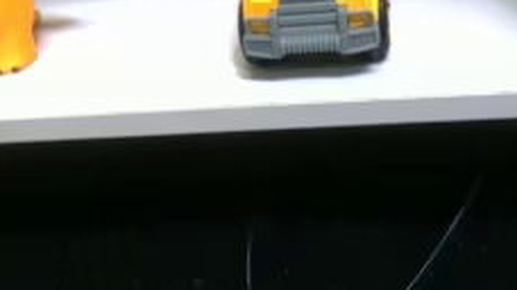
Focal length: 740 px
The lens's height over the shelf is 15 cm.
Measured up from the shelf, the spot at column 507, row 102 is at 0 cm.
